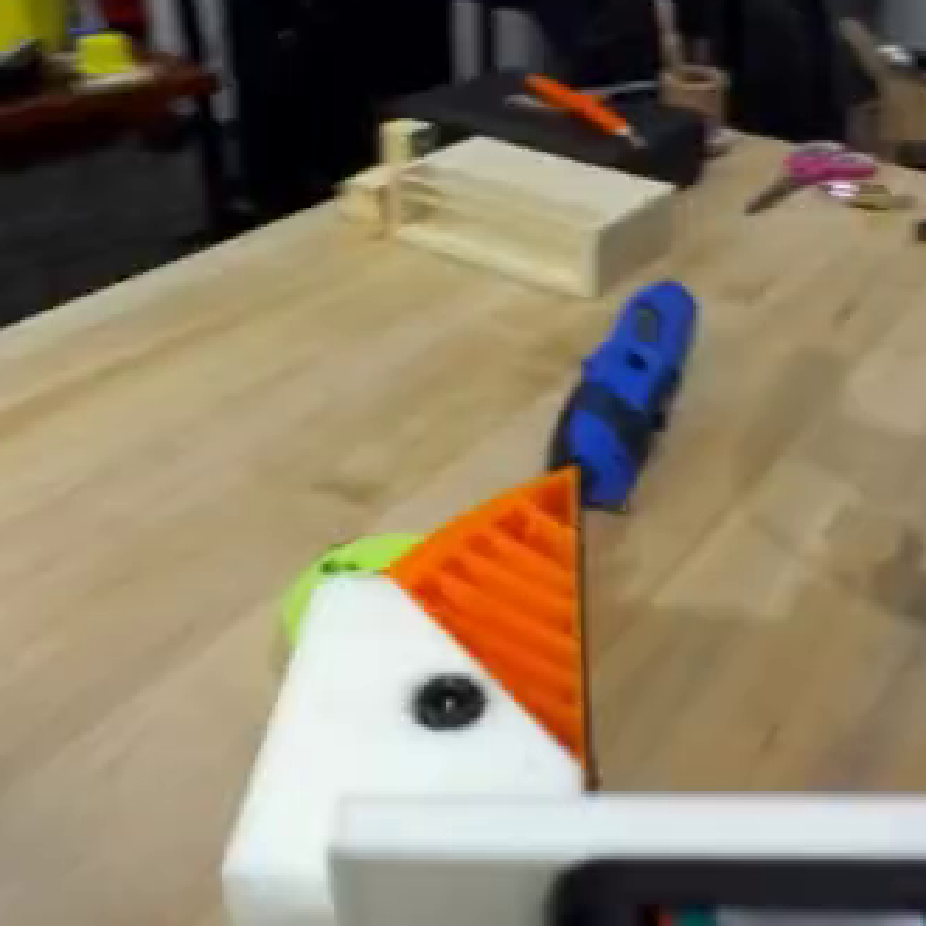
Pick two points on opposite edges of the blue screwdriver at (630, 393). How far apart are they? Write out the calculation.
True size ≈ 5.0 cm
Endpoints: (582, 373), (667, 409)
Size in pixels = √((667 - 582)² + (409 - 373)²) = 92 px
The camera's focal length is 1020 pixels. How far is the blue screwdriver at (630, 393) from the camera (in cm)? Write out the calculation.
Depth = focal length × true size / size in pixels = 1020 × 5.0 / 92 = 55.4 cm
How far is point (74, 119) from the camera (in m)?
1.408
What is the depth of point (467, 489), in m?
0.517
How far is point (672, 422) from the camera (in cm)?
57.8
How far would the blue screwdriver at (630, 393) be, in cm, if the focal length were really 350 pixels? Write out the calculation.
Depth = focal length × true size / size in pixels = 350 × 5.0 / 92 = 19.0 cm
